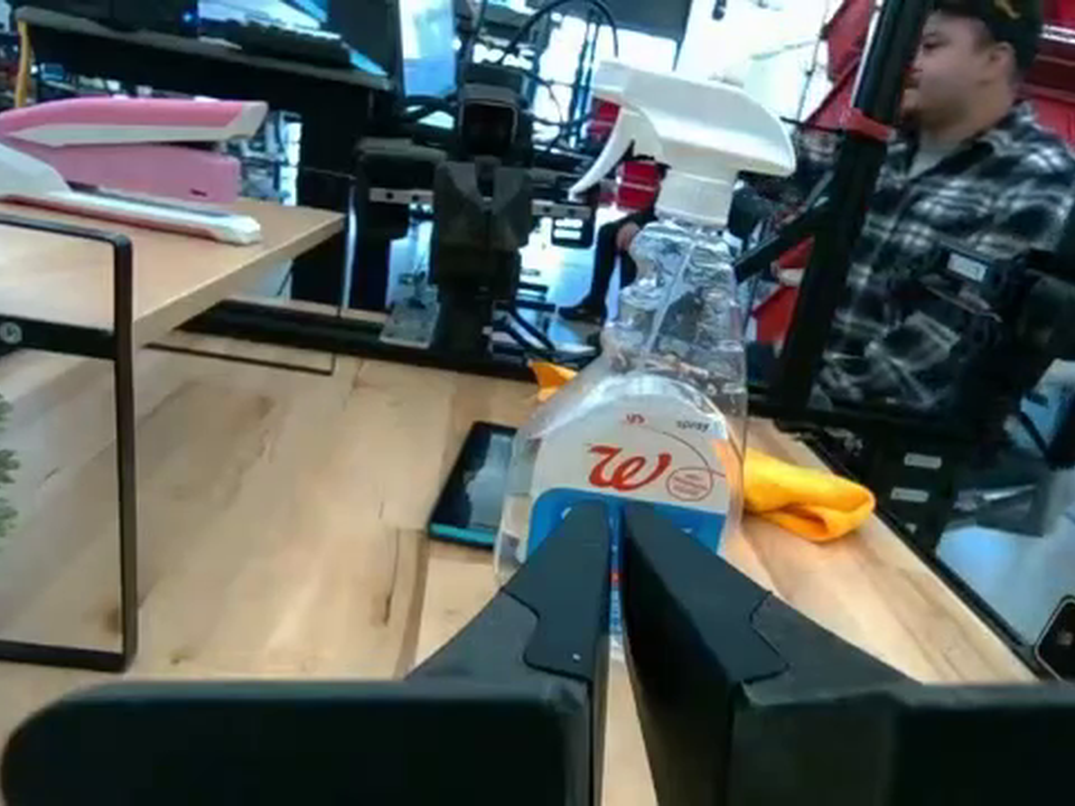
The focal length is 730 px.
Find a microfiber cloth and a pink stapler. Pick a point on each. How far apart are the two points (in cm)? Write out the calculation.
Microfiber cloth: pixel (811, 502), depth ≈ 55.9 cm
Pink stapler: pixel (70, 155), depth ≈ 42.6 cm
Offset across the image ≈ 53.5 cm
Depth offset = 55.9 − 42.6 = 13.3 cm
Total distance = √(offset across the image² + depth offset²) = √(53.5² + 13.3²) = 55.1 cm
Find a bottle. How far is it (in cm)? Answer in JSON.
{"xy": [632, 437], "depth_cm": 33.8}
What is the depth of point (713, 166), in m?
0.305
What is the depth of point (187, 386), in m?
0.598
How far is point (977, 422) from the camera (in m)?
0.822
